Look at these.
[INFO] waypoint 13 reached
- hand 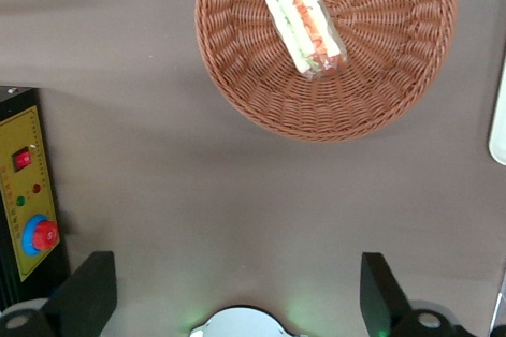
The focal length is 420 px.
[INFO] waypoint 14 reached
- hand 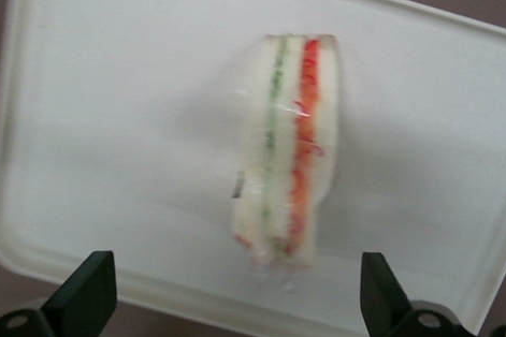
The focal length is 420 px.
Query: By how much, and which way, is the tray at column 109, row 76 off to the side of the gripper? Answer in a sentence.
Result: For the fingers to line up with the tray at column 109, row 76, the hand should shift 100 mm to the left.
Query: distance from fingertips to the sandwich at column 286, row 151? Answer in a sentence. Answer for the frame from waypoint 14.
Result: The distance separating the sandwich at column 286, row 151 from the fingertips is 99 mm.
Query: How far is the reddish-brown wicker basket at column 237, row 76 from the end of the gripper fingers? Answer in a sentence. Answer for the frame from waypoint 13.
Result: The reddish-brown wicker basket at column 237, row 76 lies roughly 381 mm from the fingertips.
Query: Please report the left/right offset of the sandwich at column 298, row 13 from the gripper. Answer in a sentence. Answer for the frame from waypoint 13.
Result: Laterally, the sandwich at column 298, row 13 lies away from the gripper tips by 42 mm to the right.
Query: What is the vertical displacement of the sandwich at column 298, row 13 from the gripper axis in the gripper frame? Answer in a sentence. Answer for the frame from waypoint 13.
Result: On the wrist cam picture, the sandwich at column 298, row 13 is away from where the fingers aim, vertically, by 121 mm up.
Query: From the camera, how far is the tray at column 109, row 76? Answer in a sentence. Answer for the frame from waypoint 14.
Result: The distance between the lens and the tray at column 109, row 76 is 289 mm.
